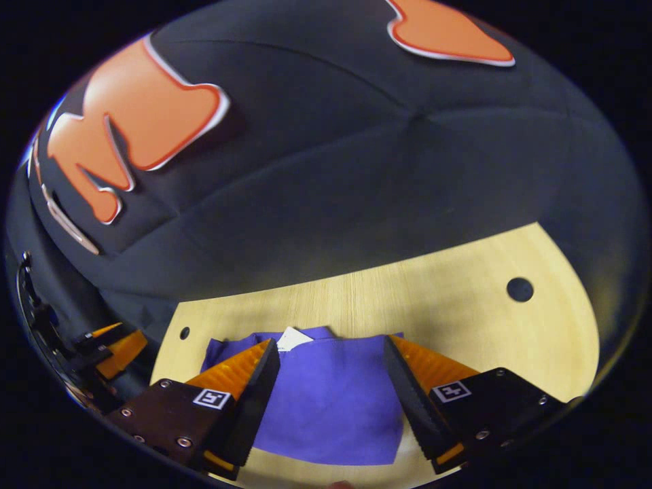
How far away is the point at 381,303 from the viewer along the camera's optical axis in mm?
378

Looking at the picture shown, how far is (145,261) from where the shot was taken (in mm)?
385

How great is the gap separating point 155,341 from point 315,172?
110.7 centimetres

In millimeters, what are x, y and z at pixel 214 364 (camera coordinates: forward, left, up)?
(376, 250, -304)

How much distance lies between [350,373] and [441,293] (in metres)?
0.216

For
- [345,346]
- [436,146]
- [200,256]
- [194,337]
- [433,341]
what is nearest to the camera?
[436,146]

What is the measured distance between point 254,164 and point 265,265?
0.807 feet

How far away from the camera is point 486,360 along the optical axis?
20.8 centimetres

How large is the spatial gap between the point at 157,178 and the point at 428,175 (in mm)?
345

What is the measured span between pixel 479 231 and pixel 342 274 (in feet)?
0.995

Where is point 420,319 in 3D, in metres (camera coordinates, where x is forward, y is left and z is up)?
(0.319, -0.157, -0.139)

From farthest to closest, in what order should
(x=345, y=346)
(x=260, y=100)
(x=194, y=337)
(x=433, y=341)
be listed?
(x=194, y=337) → (x=345, y=346) → (x=433, y=341) → (x=260, y=100)

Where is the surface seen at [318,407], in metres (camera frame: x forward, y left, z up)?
(0.244, 0.009, -0.277)

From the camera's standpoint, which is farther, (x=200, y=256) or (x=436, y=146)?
(x=200, y=256)

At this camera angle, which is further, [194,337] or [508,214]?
[194,337]

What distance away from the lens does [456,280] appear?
34.2 centimetres

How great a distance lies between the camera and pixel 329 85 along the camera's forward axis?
14.7cm

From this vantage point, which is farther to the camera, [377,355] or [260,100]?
[377,355]

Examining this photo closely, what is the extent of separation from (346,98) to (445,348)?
0.379 metres

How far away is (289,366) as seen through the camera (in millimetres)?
327

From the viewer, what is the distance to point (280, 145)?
201 mm

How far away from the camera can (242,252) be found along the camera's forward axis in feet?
1.217

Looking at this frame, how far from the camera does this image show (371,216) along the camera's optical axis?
0.997 ft
